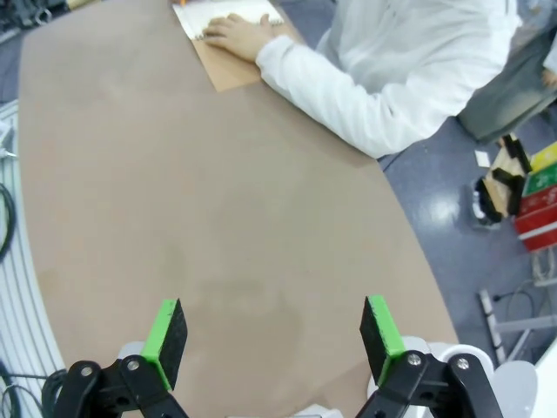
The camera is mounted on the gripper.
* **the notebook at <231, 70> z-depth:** 53.0 cm.
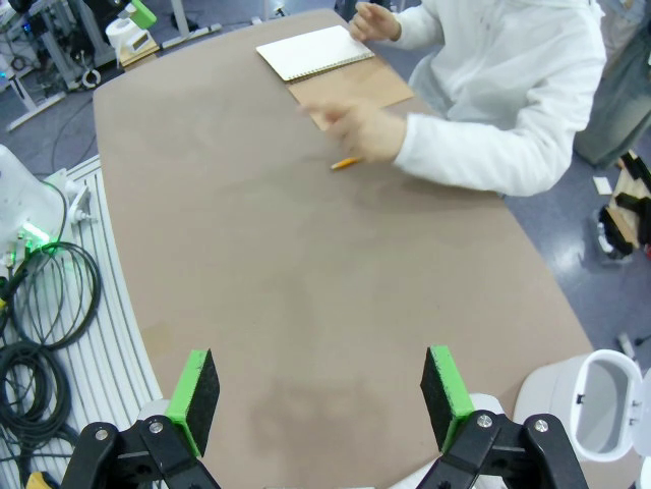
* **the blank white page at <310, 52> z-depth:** 68.6 cm.
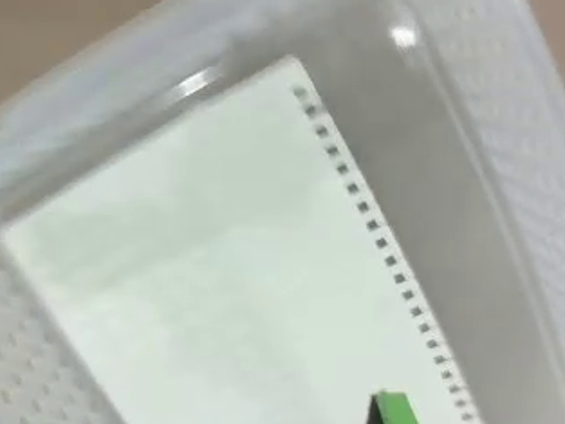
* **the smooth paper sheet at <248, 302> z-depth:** 26.1 cm.
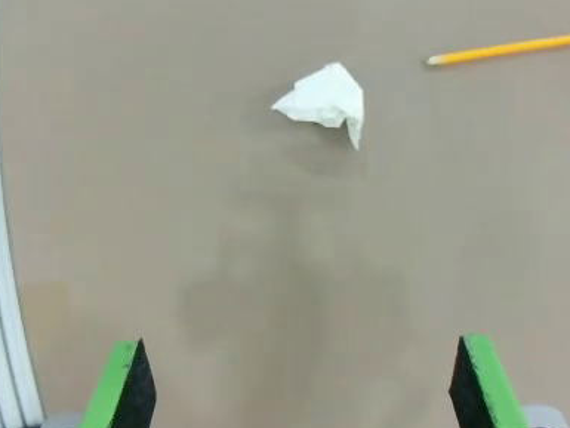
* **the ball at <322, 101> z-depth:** 36.9 cm.
